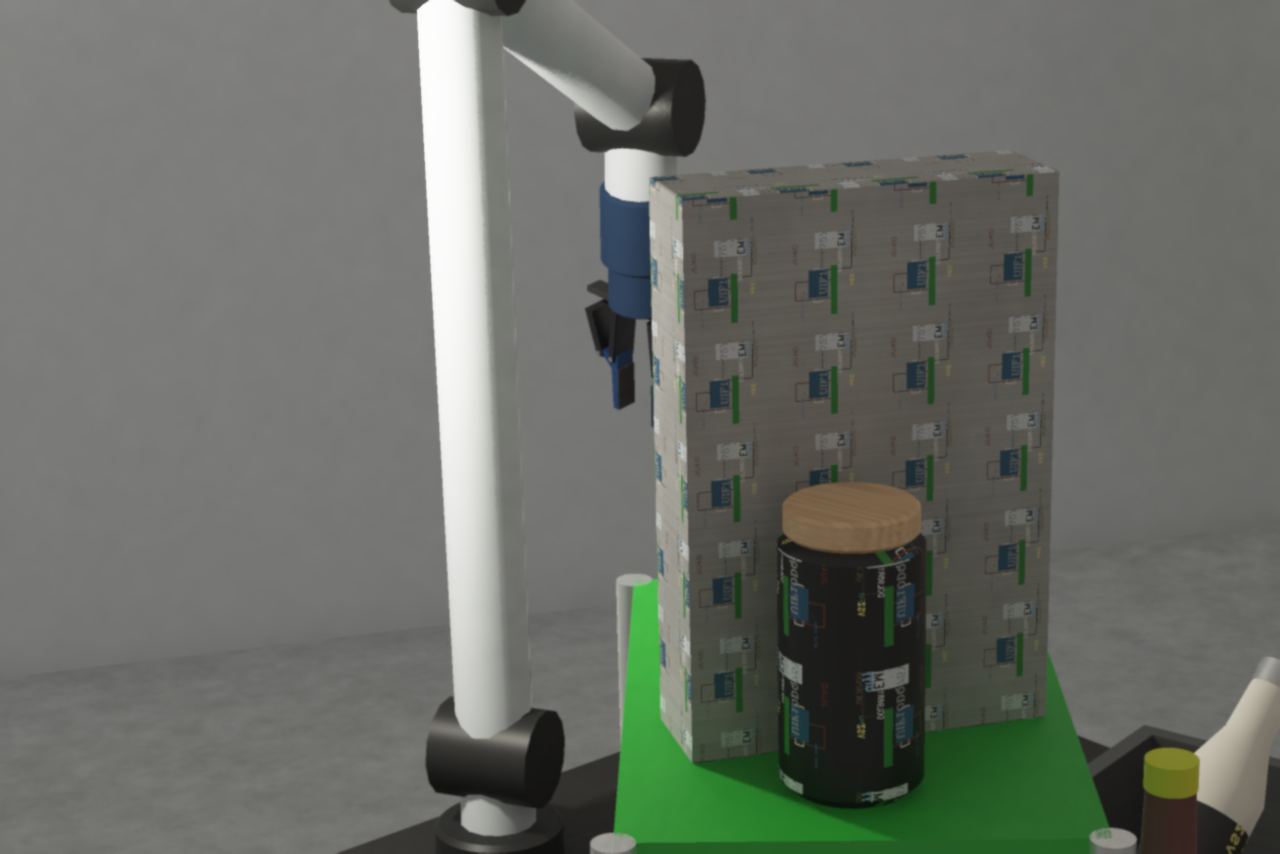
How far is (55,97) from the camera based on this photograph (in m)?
3.91

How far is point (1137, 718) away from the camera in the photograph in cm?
387.6

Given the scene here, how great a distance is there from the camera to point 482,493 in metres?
1.86

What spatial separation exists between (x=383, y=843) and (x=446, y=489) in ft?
1.05

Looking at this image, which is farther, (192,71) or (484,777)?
(192,71)

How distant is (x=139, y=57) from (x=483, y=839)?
2281 millimetres

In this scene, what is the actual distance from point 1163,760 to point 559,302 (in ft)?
9.45

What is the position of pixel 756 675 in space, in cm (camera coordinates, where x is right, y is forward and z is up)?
(5.8, 126.9, -12.4)

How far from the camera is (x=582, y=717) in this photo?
3.93 metres

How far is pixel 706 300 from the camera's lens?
120.8 centimetres

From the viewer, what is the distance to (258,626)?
4.23 metres

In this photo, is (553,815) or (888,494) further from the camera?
(553,815)

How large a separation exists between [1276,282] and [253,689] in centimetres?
196.0

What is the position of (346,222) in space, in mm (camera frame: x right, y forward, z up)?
(-472, 4089, 329)

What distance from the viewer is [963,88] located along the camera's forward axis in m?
4.32

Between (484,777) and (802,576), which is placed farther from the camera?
(484,777)

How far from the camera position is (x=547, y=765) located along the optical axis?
76.38 inches
